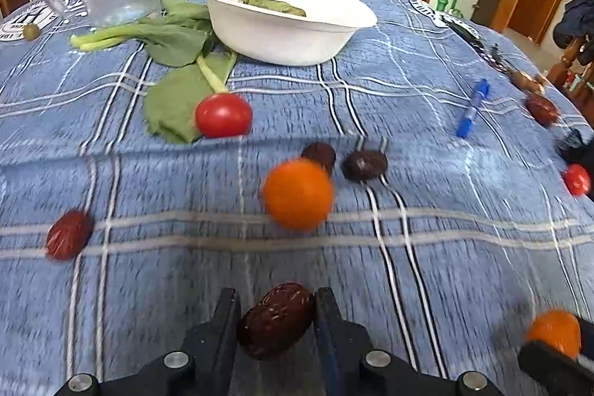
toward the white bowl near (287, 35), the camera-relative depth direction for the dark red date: farther
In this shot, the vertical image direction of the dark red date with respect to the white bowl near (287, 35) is down.
